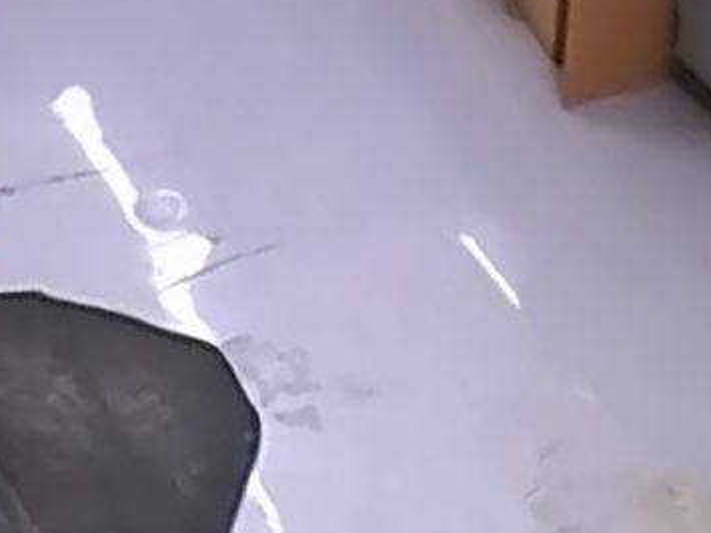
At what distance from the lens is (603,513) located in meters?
0.510

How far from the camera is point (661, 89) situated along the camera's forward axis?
667mm

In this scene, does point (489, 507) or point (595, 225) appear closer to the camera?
point (489, 507)

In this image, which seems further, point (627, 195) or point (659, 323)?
point (627, 195)

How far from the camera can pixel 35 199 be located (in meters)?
0.616

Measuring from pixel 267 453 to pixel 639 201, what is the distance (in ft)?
0.674

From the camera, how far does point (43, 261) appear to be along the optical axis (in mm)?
581

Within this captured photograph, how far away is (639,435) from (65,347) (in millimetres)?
210

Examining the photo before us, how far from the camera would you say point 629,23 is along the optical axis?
65.0 centimetres

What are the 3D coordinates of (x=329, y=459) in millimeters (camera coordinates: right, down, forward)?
(-9, 67, 525)

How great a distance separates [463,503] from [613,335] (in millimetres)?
97

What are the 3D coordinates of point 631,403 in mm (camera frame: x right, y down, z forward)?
(100, 49, 541)

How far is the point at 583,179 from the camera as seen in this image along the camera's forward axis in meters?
0.634

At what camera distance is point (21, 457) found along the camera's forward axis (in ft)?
1.684

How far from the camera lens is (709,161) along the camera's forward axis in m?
0.648

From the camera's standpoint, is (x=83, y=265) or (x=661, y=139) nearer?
(x=83, y=265)

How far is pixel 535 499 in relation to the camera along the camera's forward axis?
1.681 ft

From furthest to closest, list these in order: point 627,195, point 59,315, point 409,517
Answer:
1. point 627,195
2. point 59,315
3. point 409,517

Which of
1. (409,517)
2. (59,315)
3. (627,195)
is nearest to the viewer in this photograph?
(409,517)

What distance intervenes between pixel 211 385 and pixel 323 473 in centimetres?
5.6

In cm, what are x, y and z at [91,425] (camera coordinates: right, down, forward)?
(-9.1, 5.5, 52.2)

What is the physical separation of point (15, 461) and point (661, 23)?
33.8 cm

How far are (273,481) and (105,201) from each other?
15.9cm
